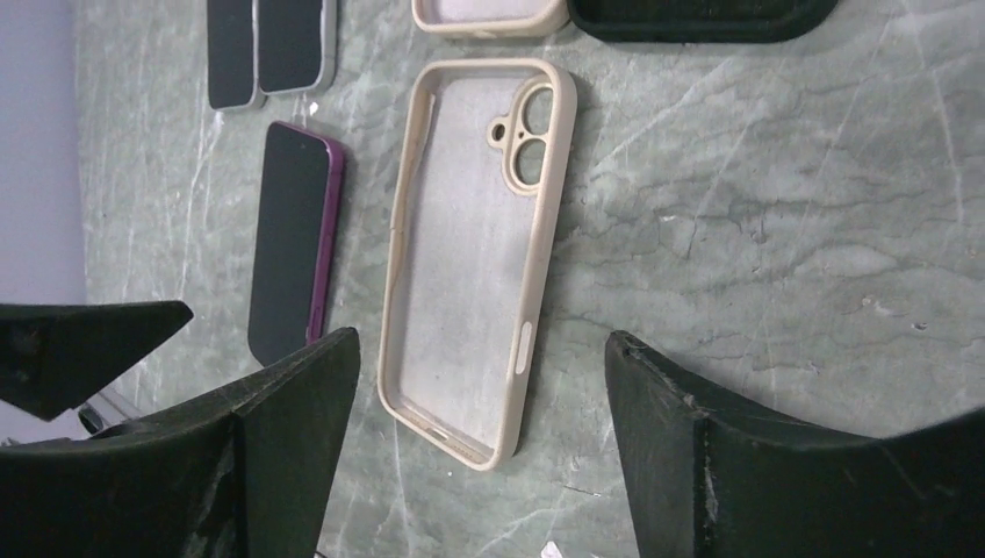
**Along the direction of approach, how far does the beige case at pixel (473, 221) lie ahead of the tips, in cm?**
6.3 cm or so.

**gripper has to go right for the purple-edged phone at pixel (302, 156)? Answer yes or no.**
no

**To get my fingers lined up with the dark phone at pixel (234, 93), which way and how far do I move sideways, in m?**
Best guess: 0.163 m to the left.

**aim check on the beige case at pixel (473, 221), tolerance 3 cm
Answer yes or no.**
yes

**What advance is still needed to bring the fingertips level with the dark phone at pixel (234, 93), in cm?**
That'd be 20.7 cm.

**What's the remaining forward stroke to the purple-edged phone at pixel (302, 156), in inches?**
The purple-edged phone at pixel (302, 156) is 5.4 in ahead.

